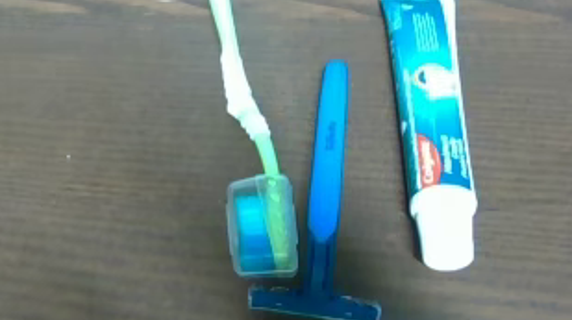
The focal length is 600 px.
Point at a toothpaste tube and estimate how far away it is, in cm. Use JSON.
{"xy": [419, 10], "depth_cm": 25.5}
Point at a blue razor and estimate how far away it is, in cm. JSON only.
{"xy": [311, 302], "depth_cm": 19.5}
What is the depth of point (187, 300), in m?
0.207
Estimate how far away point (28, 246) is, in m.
0.222
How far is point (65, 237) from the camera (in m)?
0.223
